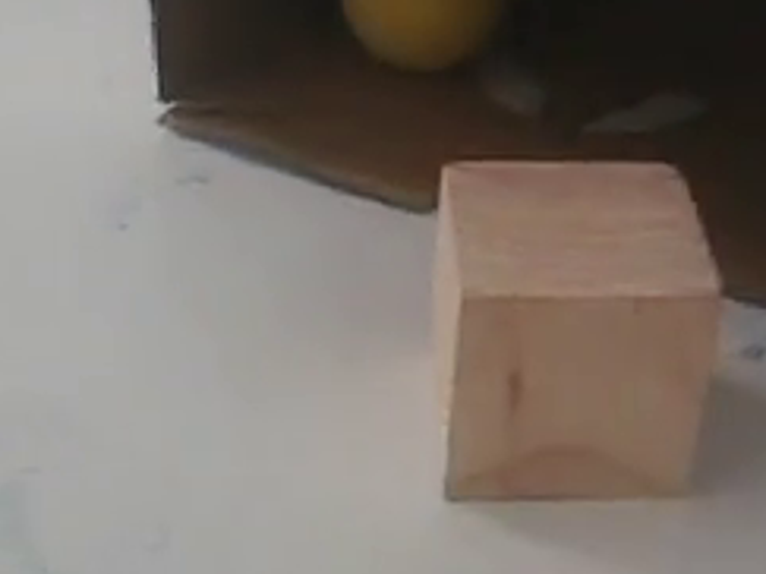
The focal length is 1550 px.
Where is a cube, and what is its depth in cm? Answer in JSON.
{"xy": [575, 266], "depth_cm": 35.4}
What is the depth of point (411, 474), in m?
0.386
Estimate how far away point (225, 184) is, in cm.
49.3
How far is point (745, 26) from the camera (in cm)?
58.1
